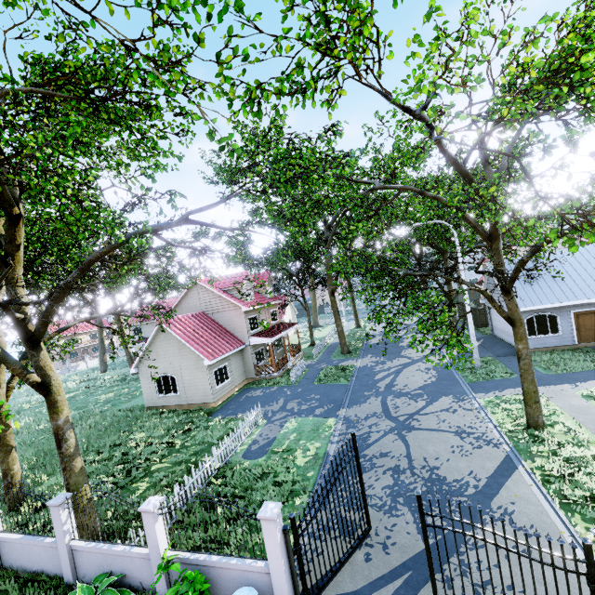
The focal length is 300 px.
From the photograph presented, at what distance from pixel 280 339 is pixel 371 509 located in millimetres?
22986

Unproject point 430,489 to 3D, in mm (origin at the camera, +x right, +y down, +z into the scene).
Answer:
(4383, 6307, 9773)

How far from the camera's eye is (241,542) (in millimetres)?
8953

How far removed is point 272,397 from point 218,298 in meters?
9.80

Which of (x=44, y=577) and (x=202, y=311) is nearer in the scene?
(x=44, y=577)

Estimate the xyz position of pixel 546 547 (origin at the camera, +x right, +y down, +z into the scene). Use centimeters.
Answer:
(606, 608, 725)

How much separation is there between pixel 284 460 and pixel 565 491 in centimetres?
947

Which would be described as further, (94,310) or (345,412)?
(94,310)

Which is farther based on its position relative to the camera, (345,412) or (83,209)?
(345,412)

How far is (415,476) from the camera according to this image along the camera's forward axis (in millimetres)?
10516

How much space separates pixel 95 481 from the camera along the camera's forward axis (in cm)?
1330

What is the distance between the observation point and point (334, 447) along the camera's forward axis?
1337cm

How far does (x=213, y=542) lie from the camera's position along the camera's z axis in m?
9.26

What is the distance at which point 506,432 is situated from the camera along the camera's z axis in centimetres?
1216

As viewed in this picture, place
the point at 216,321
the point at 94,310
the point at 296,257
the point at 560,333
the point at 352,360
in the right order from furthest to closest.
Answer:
1. the point at 94,310
2. the point at 296,257
3. the point at 352,360
4. the point at 216,321
5. the point at 560,333

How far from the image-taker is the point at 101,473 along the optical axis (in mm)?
13734

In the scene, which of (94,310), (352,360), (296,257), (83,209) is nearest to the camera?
(83,209)

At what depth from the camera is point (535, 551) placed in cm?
718

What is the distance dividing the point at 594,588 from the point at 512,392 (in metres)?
12.0

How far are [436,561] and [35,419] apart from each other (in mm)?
30756

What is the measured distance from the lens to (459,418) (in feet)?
45.5

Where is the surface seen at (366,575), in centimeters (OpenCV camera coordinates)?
(171, 685, 735)

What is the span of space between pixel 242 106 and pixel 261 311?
23.9 meters
